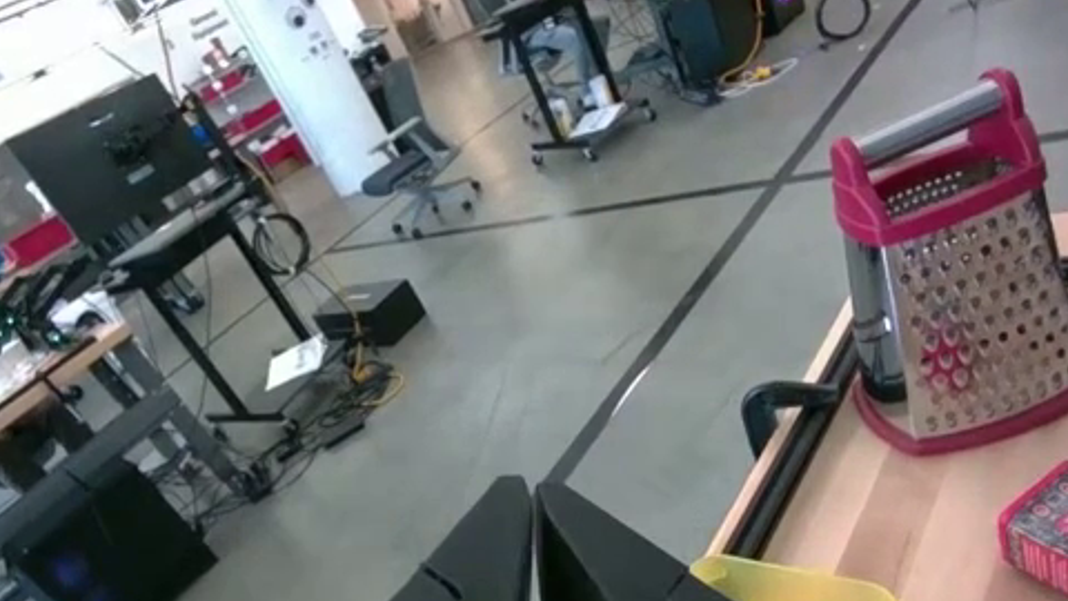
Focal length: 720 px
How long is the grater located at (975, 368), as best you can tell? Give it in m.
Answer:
0.244 m
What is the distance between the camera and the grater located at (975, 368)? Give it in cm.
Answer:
51.1 cm
